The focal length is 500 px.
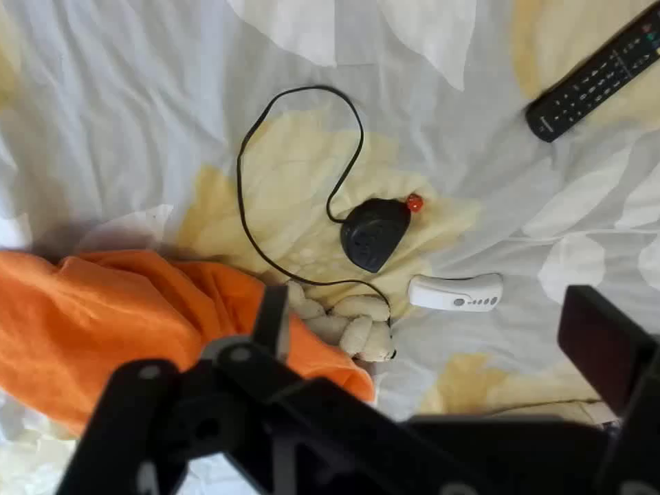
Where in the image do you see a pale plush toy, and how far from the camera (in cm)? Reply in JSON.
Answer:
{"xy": [357, 324], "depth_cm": 68.9}

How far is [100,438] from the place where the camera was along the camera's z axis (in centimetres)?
8.7

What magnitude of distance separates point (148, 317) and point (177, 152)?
19.4 cm

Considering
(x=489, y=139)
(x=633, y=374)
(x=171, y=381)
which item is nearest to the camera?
(x=171, y=381)

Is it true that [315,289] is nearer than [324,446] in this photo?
No

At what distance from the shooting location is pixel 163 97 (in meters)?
0.523

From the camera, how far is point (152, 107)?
528 millimetres

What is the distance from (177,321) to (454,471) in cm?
55.8

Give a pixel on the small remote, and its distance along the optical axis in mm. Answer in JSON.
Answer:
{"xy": [443, 292], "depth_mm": 704}

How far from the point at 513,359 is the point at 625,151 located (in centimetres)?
38.1

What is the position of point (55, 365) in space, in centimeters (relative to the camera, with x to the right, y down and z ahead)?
(-33.0, 14.2, 60.3)

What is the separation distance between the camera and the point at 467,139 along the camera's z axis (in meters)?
0.576

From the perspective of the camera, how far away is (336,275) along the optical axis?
2.279 feet

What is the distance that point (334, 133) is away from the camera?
0.563m

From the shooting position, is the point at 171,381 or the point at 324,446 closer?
the point at 324,446

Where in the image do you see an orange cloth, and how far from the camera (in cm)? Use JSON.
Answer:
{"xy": [108, 309], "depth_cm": 58.3}

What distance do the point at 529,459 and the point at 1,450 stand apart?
1.021m

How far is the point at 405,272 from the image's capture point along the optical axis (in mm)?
693

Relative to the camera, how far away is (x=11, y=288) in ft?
1.969

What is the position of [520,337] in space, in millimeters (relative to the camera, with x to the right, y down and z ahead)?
(302, 143, 803)
